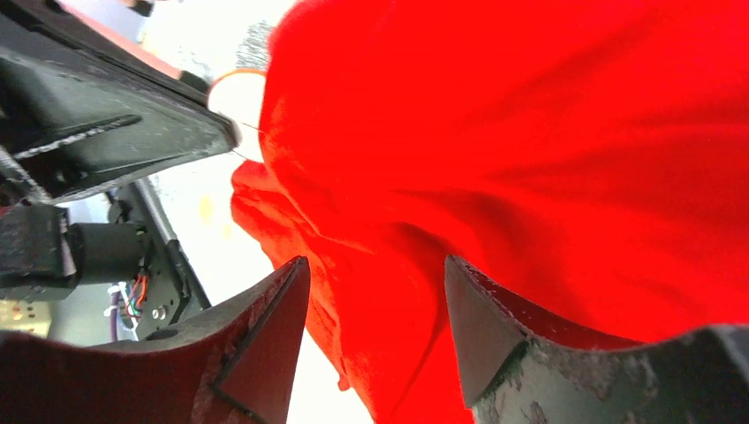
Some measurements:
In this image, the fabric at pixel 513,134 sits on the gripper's right.
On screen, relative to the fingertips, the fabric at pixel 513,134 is higher.
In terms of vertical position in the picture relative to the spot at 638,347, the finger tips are further up.
